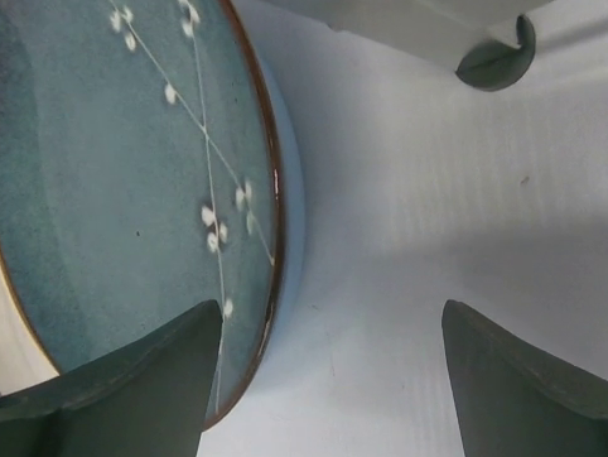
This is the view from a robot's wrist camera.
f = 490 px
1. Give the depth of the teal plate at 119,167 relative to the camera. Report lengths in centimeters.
About 22.7 centimeters
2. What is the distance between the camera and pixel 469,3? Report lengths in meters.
About 0.088 meters
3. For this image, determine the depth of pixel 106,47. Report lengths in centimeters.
About 21.4 centimeters
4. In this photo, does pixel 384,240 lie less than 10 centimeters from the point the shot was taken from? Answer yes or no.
No
